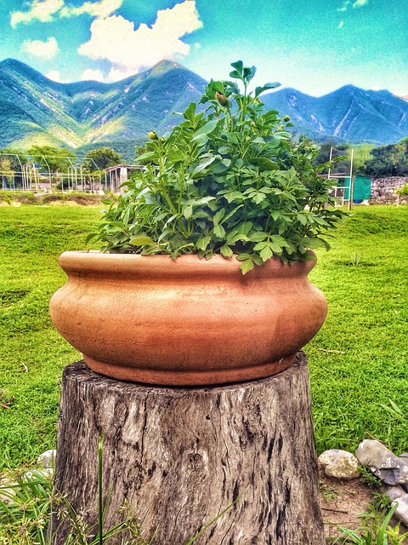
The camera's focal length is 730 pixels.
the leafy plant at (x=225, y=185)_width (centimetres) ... 33.1
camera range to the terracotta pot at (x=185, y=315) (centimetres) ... 99.7
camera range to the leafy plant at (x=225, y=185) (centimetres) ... 104.4
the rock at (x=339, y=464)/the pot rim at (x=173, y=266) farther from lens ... rock
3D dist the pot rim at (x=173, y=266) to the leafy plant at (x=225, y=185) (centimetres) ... 14.2
